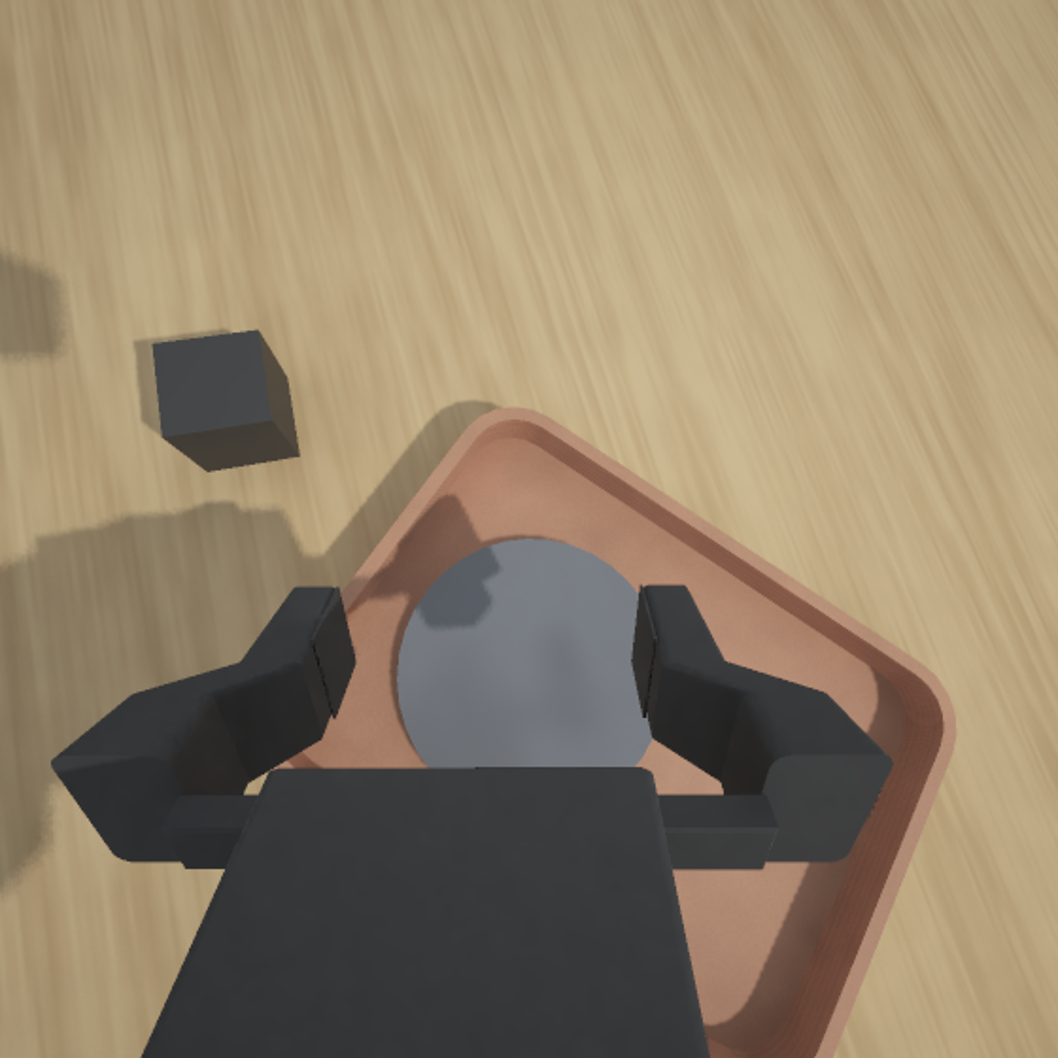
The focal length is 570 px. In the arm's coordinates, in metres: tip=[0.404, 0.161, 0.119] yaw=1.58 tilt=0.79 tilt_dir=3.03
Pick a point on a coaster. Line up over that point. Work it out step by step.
Coaster: at (524, 662)
Spot straight below the gripper: (482, 636)
Offset right in the picture ≈ 0.013 m
Offset up in the picture ≈ -0.008 m
Picture right, in the arm's axes = (cos(yaw), sin(yaw)) = (cos(1.58), sin(1.58)) = (-0.009, 1.000)
Picture up, in the arm's axes = (-sin(yaw), cos(yaw)) = (-1.000, -0.009)
Move = offset right × picture right + offset up × picture up = 0.013 × (-0.009, 1.000) + (-0.008) × (-1.000, -0.009) = (0.008, 0.013) m
New position = tip + move = (0.404, 0.161) + (0.008, 0.013) = (0.412, 0.174) m
Length of the move = √(0.008² + 0.013²) = 0.015 m
Lined up before moving (within 0.02 m)? 0.015 < 0.02, so yes
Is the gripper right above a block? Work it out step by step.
Block: at (225, 401)
Spot straight below the gripper: (482, 636)
Offset right in the picture ≈ -0.077 m
Offset up in the picture ≈ 0.066 m
Picture right, in the arm's axes = (cos(yaw), sin(yaw)) = (cos(1.58), sin(1.58)) = (-0.009, 1.000)
Picture up, in the arm's axes = (-sin(yaw), cos(yaw)) = (-1.000, -0.009)
Move = offset right × picture right + offset up × picture up = -0.077 × (-0.009, 1.000) + 0.066 × (-1.000, -0.009) = (-0.065, -0.078) m
New position = tip + move = (0.404, 0.161) + (-0.065, -0.078) = (0.339, 0.083) m
Length of the move = √((-0.065)² + (-0.078)²) = 0.102 m
Lined up (within 0.02 m)? 0.102 ≥ 0.02, so no
